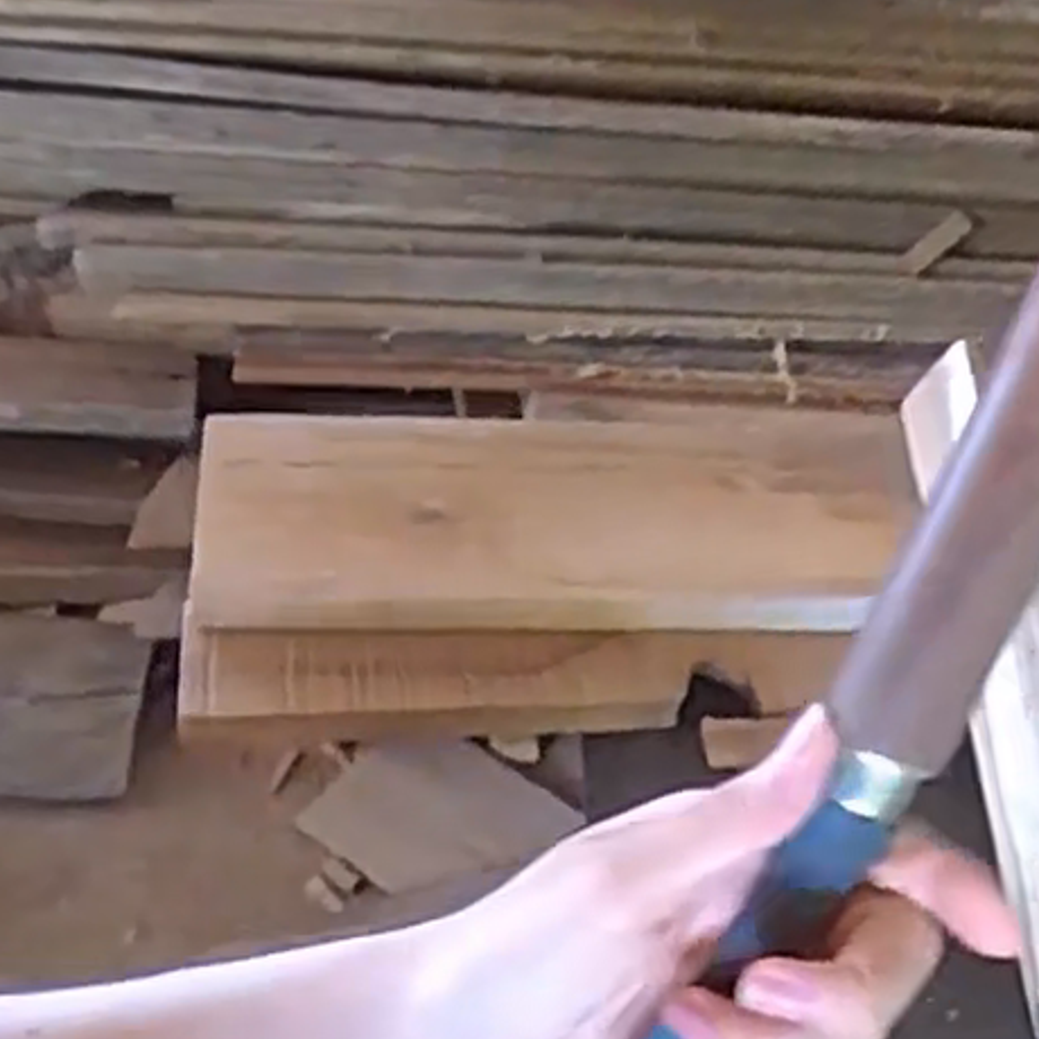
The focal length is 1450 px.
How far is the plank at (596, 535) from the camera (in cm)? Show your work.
Opposite edges: (196, 521), (913, 521)
Real span ≈ 26.9 cm
Apparent span = 913 − 196 = 717 px
Depth = focal length × real span ÷ apparent span = 1450 × 26.9 ÷ 717 = 54.4 cm
